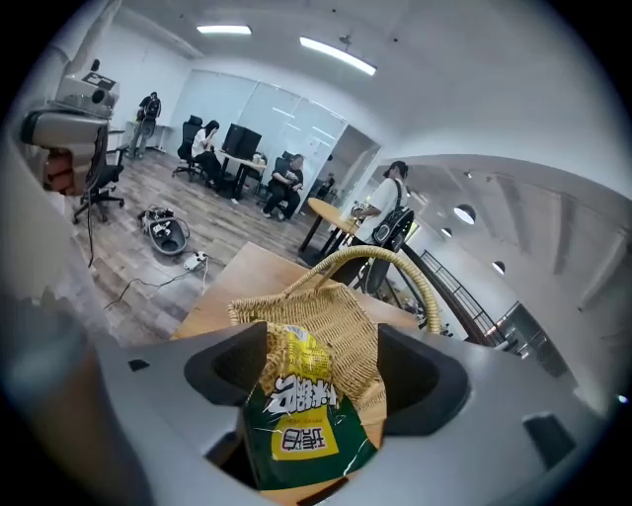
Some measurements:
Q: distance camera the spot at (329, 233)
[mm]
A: The distance between the lens and the spot at (329, 233) is 3764 millimetres.
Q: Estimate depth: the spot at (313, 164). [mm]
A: In camera coordinates, the spot at (313, 164) has a depth of 3033 millimetres.
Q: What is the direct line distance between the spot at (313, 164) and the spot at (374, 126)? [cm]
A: The direct distance between the spot at (313, 164) and the spot at (374, 126) works out to 158.8 centimetres.
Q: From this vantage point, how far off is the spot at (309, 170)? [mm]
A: The spot at (309, 170) lies at roughly 3102 millimetres from the camera.
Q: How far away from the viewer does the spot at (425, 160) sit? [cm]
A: Relative to the camera, the spot at (425, 160) sits at a depth of 173.2 centimetres.
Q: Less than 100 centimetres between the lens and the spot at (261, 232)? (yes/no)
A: No
